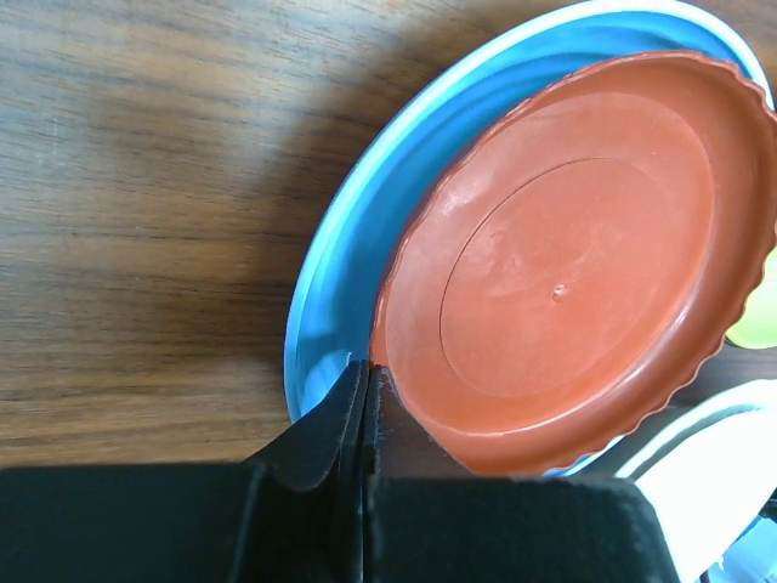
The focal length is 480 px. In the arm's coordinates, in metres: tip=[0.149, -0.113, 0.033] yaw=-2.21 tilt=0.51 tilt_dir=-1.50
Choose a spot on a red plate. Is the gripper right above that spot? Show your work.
Red plate: at (580, 261)
Where the gripper would land: (345, 333)
Offset right in the picture ≈ 0.080 m
Offset up in the picture ≈ 0.023 m
Picture right, in the arm's axes = (cos(yaw), sin(yaw)) = (cos(-2.21), sin(-2.21)) = (-0.597, -0.803)
Picture up, in the arm's axes = (-sin(yaw), cos(yaw)) = (0.803, -0.597)
Move = offset right × picture right + offset up × picture up = 0.080 × (-0.597, -0.803) + 0.023 × (0.803, -0.597) = (-0.029, -0.078) m
New position = tip + move = (0.149, -0.113) + (-0.029, -0.078) = (0.120, -0.191) m
Distance to move = √((-0.029)² + (-0.078)²) = 0.083 m
Lined up (within 0.02 m)? 0.083 ≥ 0.02, so no
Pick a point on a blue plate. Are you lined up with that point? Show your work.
Blue plate: at (330, 315)
Where the gripper would land: (345, 333)
Offset right in the picture ≈ -0.010 m
Offset up in the picture ≈ 0.022 m
Picture right, in the arm's axes = (cos(yaw), sin(yaw)) = (cos(-2.21), sin(-2.21)) = (-0.597, -0.803)
Picture up, in the arm's axes = (-sin(yaw), cos(yaw)) = (0.803, -0.597)
Move = offset right × picture right + offset up × picture up = -0.010 × (-0.597, -0.803) + 0.022 × (0.803, -0.597) = (0.024, -0.005) m
New position = tip + move = (0.149, -0.113) + (0.024, -0.005) = (0.173, -0.118) m
Distance to move = √(0.024² + (-0.005)²) = 0.025 m
Lined up (within 0.02 m)? 0.025 ≥ 0.02, so no
